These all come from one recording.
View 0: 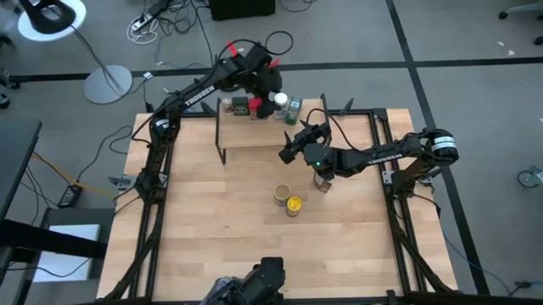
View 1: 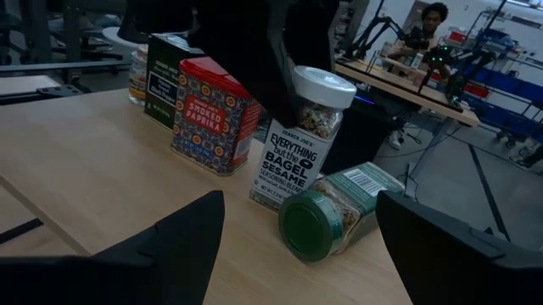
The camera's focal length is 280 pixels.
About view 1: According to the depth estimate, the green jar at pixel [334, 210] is 7.0 in from the camera.
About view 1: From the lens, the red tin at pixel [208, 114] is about 8.8 in away.
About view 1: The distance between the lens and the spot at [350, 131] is 75.2 in.
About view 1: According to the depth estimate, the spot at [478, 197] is 101.0 in from the camera.
